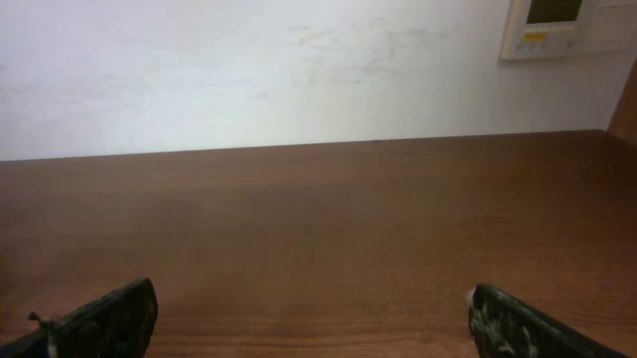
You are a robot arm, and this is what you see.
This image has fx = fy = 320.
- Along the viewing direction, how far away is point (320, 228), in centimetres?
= 40.2
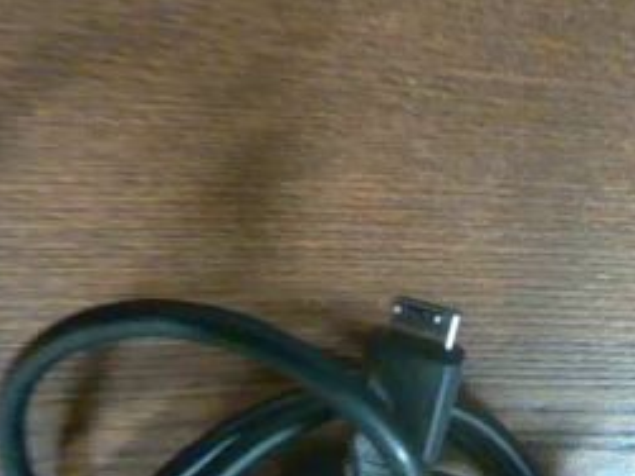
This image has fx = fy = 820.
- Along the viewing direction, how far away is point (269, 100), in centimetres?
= 16.8
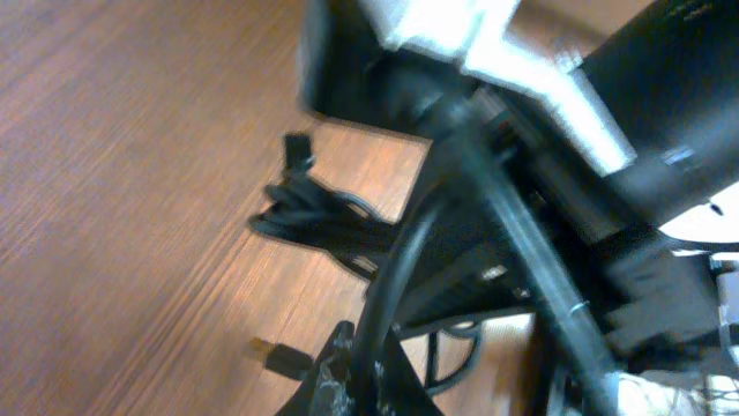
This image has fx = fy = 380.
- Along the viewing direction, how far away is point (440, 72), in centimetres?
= 7.3
